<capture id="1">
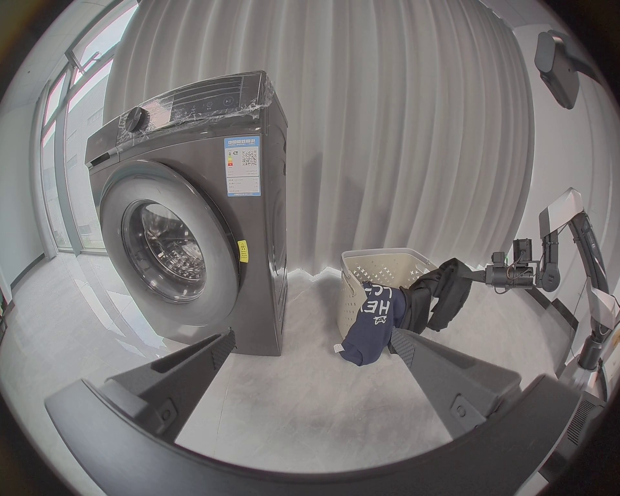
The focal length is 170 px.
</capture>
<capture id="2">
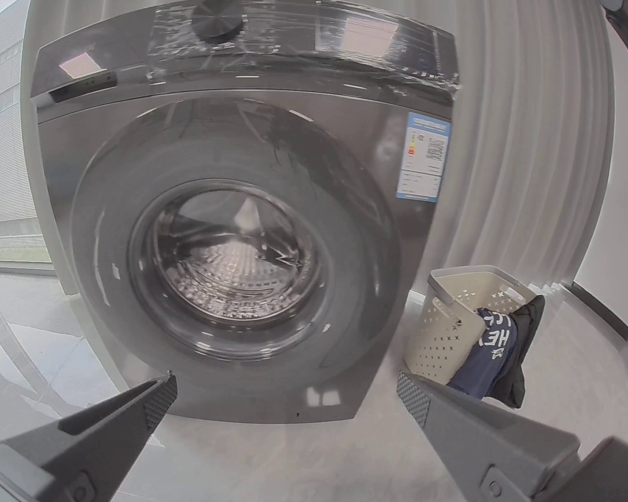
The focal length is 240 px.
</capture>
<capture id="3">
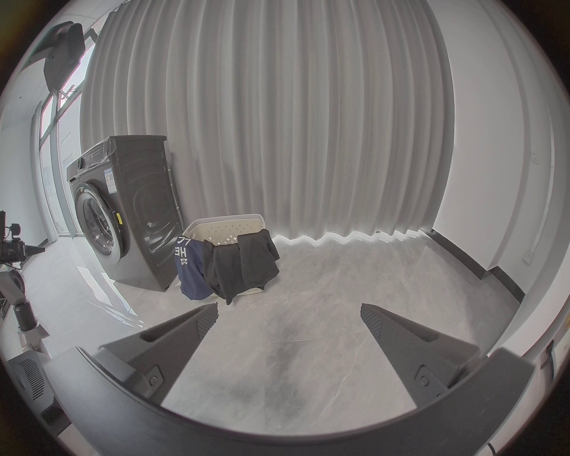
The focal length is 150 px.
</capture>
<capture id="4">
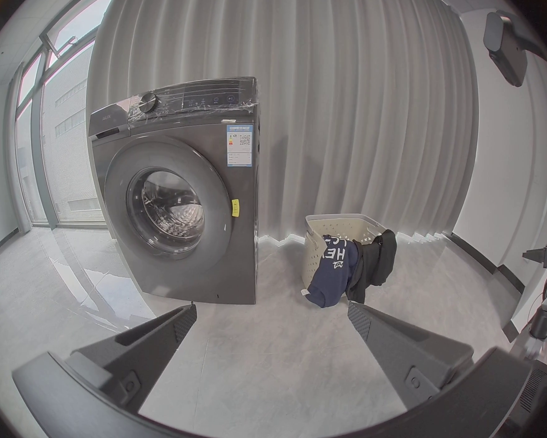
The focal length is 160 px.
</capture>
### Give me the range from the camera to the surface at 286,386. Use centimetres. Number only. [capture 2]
39.2

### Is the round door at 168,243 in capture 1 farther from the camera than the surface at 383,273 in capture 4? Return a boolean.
false

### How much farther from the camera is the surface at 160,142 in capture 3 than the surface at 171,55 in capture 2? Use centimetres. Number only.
47.6

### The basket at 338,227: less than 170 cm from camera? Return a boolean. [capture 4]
true

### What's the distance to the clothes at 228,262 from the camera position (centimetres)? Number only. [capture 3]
59.3

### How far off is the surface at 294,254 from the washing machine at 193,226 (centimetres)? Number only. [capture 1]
75.6

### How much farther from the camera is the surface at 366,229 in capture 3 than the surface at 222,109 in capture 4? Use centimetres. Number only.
87.4

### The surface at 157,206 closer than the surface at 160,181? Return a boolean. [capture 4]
false

